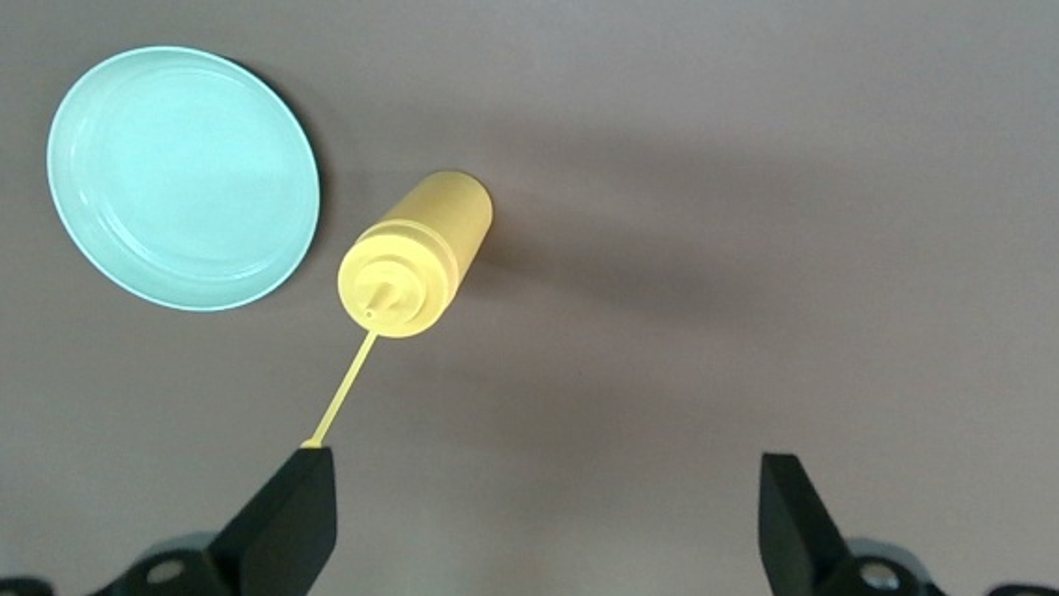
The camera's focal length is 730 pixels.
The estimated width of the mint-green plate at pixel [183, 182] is 0.196 m.
